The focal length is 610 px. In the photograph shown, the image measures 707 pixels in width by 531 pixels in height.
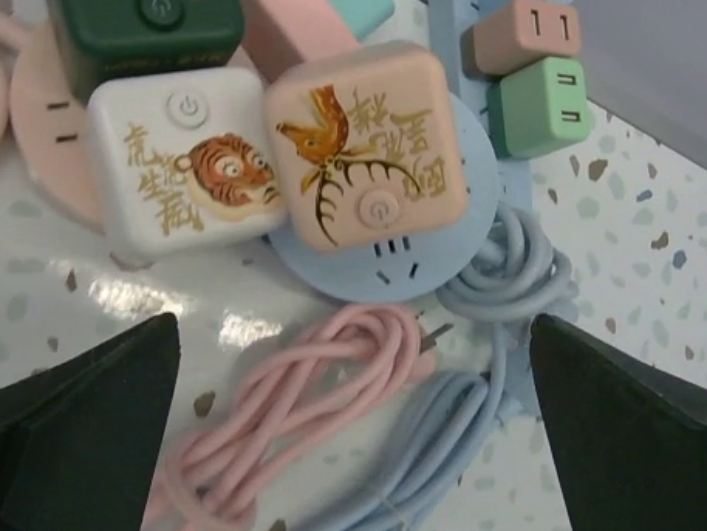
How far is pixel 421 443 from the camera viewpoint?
0.30 metres

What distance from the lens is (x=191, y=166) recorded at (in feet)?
0.63

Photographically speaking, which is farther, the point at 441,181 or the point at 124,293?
the point at 124,293

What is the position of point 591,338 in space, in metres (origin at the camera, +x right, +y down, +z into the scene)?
(0.049, 0.015, 0.124)

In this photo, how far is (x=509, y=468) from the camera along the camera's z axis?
1.148 feet

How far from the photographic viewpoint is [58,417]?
0.301 feet

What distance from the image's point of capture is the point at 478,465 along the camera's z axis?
34.0cm

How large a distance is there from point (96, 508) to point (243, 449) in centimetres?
15.2

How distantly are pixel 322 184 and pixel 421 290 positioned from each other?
0.10 m

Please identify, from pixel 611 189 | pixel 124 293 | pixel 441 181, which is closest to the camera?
pixel 441 181

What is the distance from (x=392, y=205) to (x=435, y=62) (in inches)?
1.73

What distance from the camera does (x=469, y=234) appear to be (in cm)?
26.1

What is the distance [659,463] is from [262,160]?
0.15m

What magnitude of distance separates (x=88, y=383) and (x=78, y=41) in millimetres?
124

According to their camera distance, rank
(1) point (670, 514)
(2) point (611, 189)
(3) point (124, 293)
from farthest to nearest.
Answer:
(2) point (611, 189)
(3) point (124, 293)
(1) point (670, 514)

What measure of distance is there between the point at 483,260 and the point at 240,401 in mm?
126

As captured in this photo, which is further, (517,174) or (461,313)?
(517,174)

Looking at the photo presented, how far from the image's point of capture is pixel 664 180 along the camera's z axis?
42.1 centimetres

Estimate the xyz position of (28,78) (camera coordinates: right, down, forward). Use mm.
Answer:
(-122, -70, 226)

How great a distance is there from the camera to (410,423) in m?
0.32

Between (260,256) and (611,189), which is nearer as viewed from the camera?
(260,256)

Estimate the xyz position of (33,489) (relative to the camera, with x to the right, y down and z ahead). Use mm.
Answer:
(-45, 31, 85)

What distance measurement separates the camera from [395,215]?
0.626 ft
